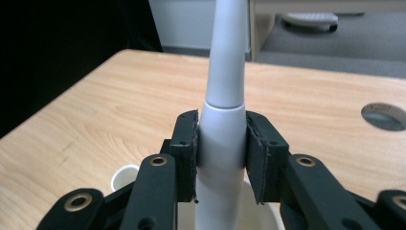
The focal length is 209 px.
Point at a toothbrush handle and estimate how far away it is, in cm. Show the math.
Pixel: (220, 129)
Edges: (201, 114), (245, 116)
Apparent size = sqrt((245 - 201)^2 + (116 - 114)^2) = 44 px
Real size: about 1.8 cm
Depth = focal length * real size / apparent size = 209 * 1.8 / 44 = 8.5 cm
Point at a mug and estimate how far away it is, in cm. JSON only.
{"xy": [124, 176], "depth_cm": 15.1}
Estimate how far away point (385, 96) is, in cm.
27.8
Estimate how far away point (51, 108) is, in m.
0.409
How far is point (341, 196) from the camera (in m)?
0.053
